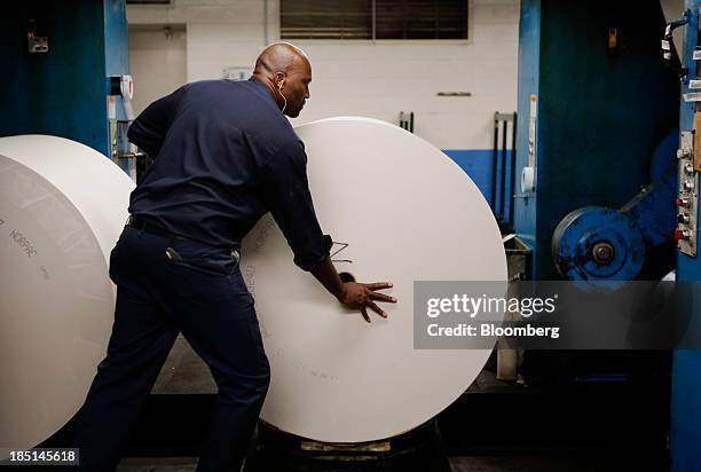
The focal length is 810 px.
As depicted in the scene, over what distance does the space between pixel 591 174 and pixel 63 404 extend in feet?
7.42

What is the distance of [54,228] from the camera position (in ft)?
7.27

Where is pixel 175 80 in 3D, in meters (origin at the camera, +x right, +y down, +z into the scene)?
(-1.69, -1.50, 7.78)

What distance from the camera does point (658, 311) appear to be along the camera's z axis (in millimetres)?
3102

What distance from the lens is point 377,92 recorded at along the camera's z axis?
25.1 ft

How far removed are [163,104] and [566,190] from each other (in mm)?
1881

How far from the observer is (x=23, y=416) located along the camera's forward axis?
231 centimetres

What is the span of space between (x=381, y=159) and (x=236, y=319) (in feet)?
1.88

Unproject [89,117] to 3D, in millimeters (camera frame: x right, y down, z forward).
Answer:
(-1051, -478, 3248)

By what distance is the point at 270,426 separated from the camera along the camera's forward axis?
231 centimetres

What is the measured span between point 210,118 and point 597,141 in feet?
6.41

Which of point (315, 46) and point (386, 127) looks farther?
point (315, 46)

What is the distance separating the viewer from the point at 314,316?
2.16m

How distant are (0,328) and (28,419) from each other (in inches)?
10.9

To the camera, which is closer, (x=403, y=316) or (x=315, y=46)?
(x=403, y=316)

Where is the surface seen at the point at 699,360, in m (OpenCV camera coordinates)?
(0.99, 0.35, 2.29)

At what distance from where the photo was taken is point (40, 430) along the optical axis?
2.30 metres

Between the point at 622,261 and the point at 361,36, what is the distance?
5172 mm

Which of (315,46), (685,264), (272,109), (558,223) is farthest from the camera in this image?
(315,46)

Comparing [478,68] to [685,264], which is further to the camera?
[478,68]

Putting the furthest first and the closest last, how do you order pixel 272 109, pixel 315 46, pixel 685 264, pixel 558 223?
pixel 315 46 → pixel 558 223 → pixel 685 264 → pixel 272 109

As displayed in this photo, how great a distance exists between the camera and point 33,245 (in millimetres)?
2227

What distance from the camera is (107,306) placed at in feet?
7.38
